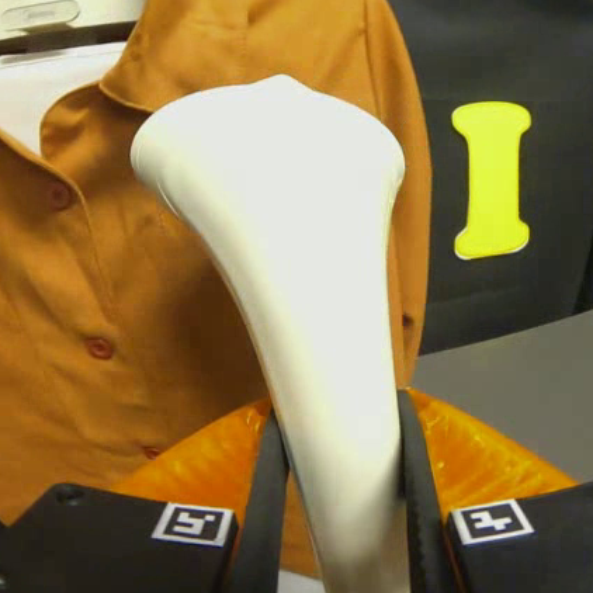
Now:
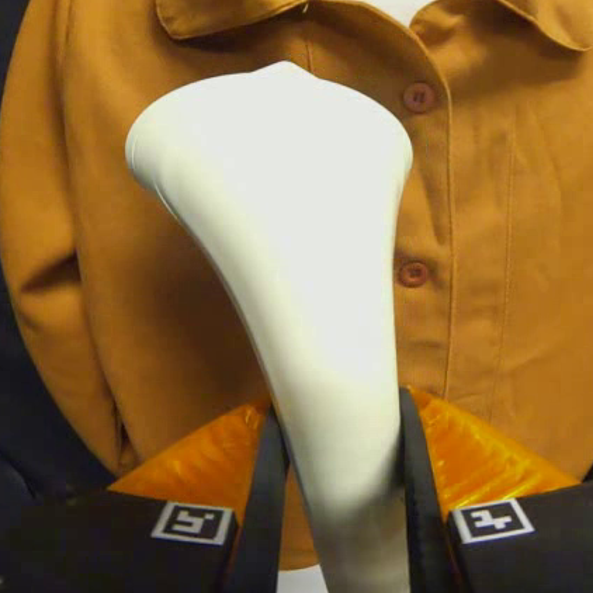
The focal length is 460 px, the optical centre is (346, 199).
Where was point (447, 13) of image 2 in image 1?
[71, 110]
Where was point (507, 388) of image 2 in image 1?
hidden
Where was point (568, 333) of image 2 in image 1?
hidden
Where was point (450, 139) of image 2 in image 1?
[92, 231]
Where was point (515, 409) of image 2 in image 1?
hidden
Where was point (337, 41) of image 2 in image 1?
out of view
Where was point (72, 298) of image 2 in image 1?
out of view
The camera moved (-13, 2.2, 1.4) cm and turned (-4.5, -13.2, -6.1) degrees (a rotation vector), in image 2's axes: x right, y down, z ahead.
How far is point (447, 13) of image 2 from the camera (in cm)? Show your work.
Match in image 1: (71, 110)
Lens distortion: too large to triangulate
Depth by eye ≈ 19.7 cm
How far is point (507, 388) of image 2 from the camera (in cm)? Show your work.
Match in image 1: hidden, so can't triangulate
Depth by eye ≈ 26.0 cm
